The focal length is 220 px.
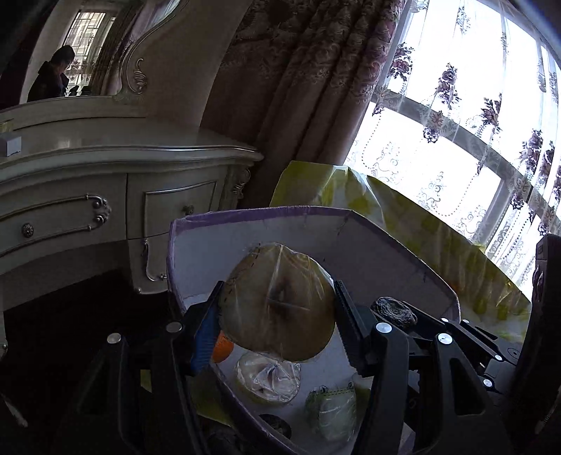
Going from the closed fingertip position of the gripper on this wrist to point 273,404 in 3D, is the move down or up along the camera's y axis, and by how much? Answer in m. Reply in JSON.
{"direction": "down", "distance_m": 0.132}

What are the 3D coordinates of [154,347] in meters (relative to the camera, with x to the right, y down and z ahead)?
(-0.050, 0.045, 0.064)

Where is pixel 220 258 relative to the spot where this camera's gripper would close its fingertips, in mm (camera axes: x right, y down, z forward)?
(-71, -5, 111)

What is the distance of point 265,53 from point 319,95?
0.979 feet

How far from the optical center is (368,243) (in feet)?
1.17

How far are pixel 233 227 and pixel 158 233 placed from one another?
0.30 metres

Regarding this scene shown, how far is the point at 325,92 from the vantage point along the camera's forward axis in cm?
49.3

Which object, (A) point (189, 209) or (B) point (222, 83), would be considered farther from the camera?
(B) point (222, 83)

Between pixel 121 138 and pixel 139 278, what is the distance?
33.4cm

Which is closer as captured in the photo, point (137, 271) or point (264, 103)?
point (137, 271)

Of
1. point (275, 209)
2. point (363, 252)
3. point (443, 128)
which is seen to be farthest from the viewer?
point (443, 128)

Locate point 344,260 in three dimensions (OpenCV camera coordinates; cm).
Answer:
(11.7, 5.2, 39.0)

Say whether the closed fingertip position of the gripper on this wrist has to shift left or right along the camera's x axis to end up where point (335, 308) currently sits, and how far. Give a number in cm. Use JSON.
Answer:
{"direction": "right", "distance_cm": 2.9}

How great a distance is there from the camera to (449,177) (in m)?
0.54

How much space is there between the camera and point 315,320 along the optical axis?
0.10 m

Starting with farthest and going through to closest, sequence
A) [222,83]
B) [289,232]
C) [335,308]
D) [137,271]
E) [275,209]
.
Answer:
[222,83], [137,271], [289,232], [275,209], [335,308]

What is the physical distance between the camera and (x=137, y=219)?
1.224 feet

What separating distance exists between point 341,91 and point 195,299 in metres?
0.58

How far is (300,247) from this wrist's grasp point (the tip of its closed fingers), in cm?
21.5

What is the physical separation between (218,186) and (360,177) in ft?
1.19

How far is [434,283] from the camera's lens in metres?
0.27

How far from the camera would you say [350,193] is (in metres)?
0.46

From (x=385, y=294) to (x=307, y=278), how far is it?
0.29 m

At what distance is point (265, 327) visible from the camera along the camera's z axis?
0.326ft

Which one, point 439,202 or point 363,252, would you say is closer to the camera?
point 363,252

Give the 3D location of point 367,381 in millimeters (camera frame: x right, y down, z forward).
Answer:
(92, 160, 178)

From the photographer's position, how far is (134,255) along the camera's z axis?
40.6cm
